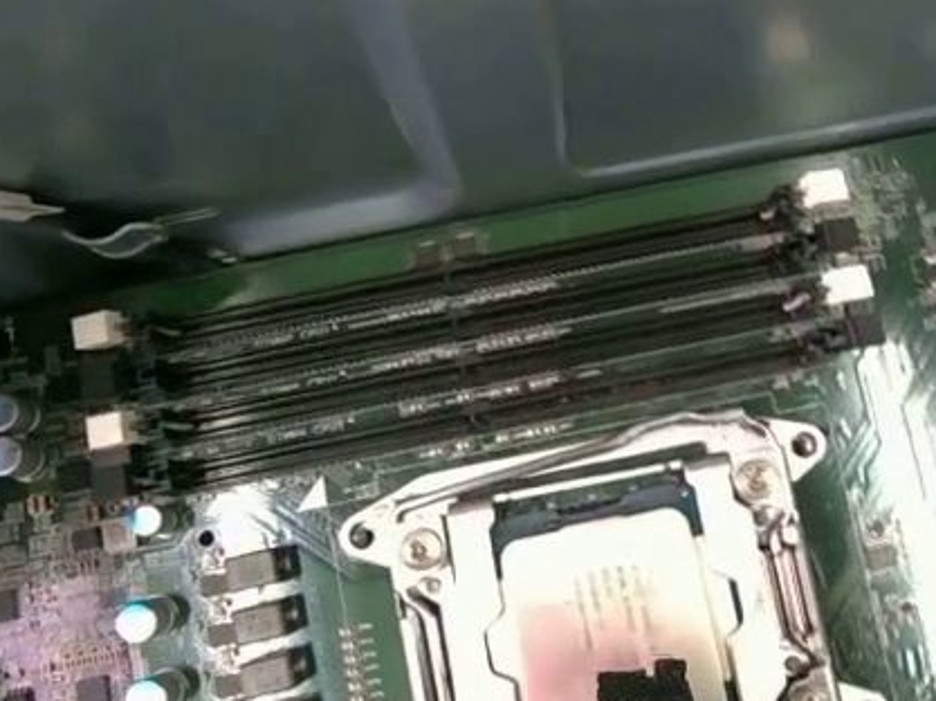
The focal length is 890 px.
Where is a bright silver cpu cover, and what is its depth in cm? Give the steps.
Position in the image: (551, 569)
Edge pixels: (410, 674), (810, 580)
Apparent size = √((810 − 410)² + (674 − 580)²) = 411 px
Real size ≈ 8.2 cm
Distance from the camera = focal length × real size / apparent size = 890 × 8.2 / 411 = 17.8 cm
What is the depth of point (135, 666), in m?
0.180
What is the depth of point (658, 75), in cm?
15.2
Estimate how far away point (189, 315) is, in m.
0.188
